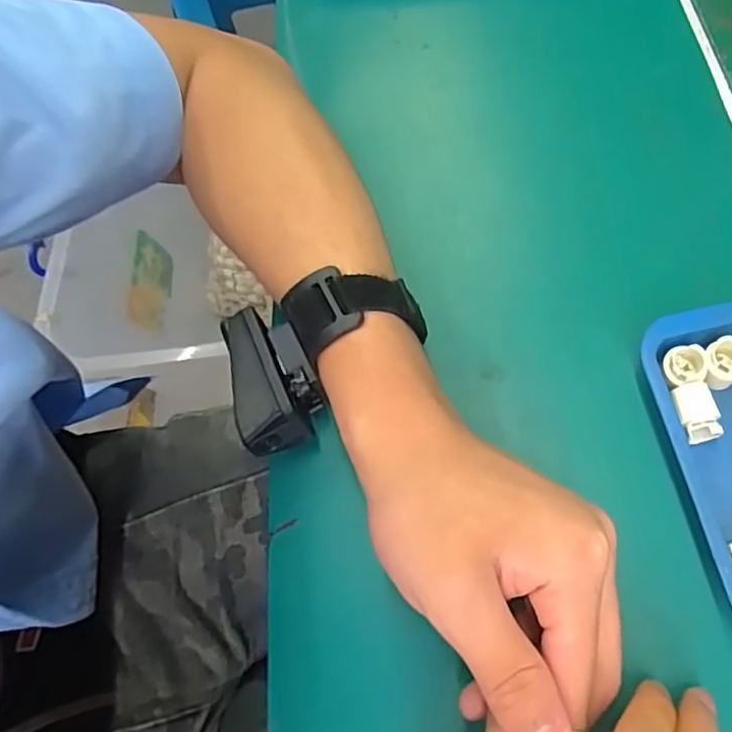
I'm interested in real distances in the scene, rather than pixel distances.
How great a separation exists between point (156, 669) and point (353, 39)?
17.84 inches

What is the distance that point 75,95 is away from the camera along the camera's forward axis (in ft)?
1.01

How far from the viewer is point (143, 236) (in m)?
0.98

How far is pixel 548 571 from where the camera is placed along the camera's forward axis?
0.693 ft

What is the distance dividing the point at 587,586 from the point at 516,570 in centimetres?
2.6

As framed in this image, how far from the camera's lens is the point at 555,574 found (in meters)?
0.21

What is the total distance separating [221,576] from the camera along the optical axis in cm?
47.9

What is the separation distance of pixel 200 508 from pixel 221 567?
44mm

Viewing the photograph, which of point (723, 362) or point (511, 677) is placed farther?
point (723, 362)

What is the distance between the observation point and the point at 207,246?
1.05 m

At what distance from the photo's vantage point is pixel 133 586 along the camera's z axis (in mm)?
475

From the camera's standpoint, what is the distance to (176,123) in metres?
0.32

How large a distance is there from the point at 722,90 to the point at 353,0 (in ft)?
0.92

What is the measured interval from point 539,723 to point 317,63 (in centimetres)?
43.4

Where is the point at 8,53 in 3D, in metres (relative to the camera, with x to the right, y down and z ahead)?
(-0.150, -0.139, 0.293)

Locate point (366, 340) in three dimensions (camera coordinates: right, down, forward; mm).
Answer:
(3, -12, 268)

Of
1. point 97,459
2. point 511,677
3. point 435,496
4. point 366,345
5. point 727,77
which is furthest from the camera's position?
point 97,459

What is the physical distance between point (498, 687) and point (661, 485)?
0.664ft

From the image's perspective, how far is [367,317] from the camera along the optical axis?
27.1 cm

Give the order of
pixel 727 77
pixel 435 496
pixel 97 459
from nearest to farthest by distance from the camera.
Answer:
pixel 435 496 → pixel 727 77 → pixel 97 459

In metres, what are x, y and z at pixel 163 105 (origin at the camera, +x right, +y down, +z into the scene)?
(-0.094, -0.128, 0.311)

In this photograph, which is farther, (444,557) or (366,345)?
(366,345)
